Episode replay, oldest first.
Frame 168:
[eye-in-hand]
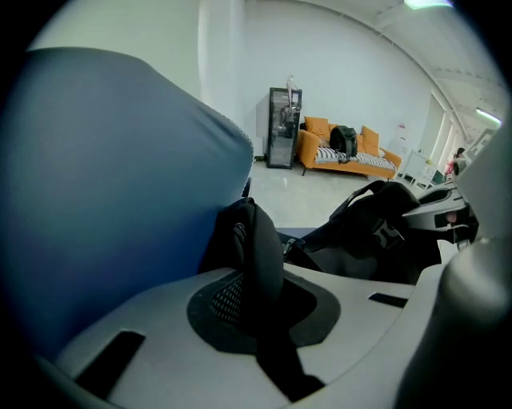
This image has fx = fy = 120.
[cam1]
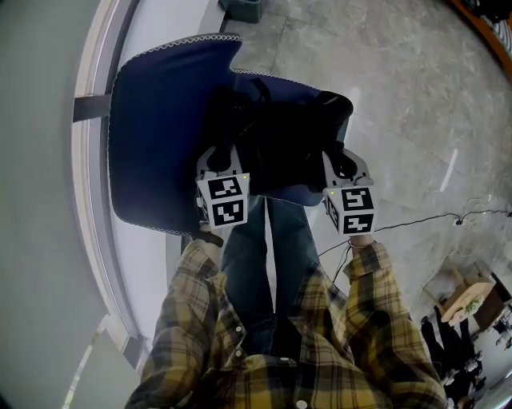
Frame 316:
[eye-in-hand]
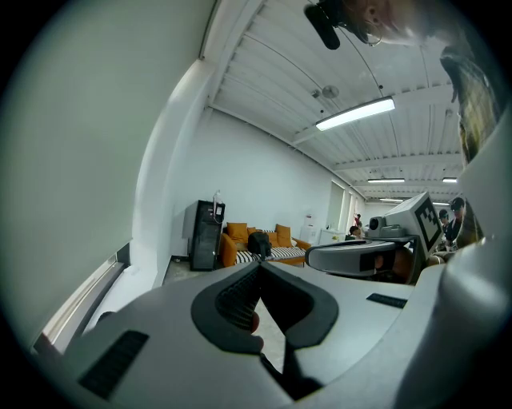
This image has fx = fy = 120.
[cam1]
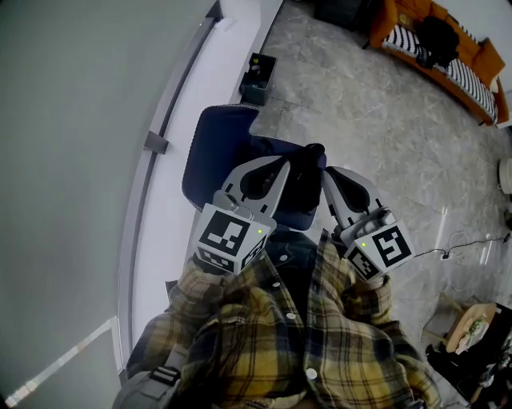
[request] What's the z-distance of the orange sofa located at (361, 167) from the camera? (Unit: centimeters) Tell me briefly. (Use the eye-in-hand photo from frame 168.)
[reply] Looks like 127 centimeters.
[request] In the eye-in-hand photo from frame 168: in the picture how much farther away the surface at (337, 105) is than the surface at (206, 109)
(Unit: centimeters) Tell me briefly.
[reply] Around 112 centimeters deeper.
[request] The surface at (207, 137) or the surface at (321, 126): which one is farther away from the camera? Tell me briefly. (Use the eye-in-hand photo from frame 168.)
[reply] The more distant is the surface at (321, 126).
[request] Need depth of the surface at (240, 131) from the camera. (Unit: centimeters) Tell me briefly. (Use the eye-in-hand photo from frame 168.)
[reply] The surface at (240, 131) sits about 21 centimeters away.
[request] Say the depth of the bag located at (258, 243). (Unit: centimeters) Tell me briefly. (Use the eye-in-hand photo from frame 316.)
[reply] Estimated at 168 centimeters.
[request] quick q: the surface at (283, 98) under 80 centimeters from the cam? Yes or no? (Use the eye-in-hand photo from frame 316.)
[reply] No.
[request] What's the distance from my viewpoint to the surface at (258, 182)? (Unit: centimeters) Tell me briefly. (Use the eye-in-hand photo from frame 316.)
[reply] The depth is 226 centimeters.
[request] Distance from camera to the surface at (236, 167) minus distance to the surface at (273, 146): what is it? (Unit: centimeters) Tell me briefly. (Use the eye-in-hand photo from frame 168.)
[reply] Approximately -124 centimeters.
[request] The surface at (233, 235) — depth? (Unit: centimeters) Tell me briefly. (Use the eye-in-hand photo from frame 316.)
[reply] Somewhere near 190 centimeters.
